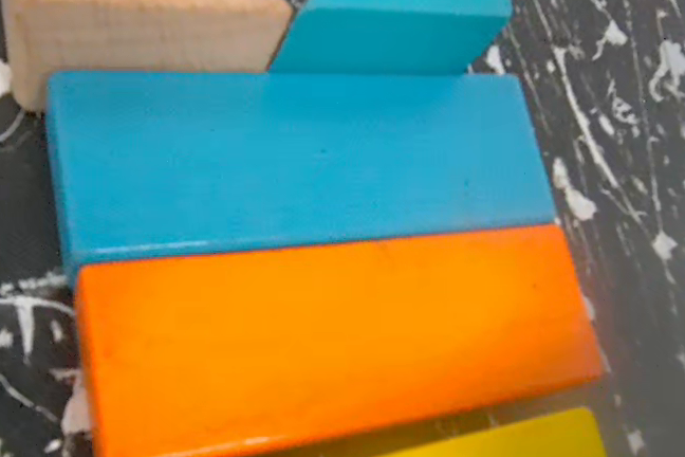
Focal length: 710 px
Operator: Please work out how wide the blue bar at (x=196, y=165) is. Use a full sentence.
Robot: For the blue bar at (x=196, y=165), the width is 2.8 cm.
Operator: How far apart, point to point, are the orange bar at (x=244, y=350) and the blue bar at (x=196, y=165)? Reply in plain English.
Robot: Straight-line distance, the orange bar at (x=244, y=350) to the blue bar at (x=196, y=165): 2.8 cm.
Operator: open gripper how much for the orange bar at (x=244, y=350)? Use a full sentence.
Robot: From the image, the width of the orange bar at (x=244, y=350) is estimated at 2.8 cm.
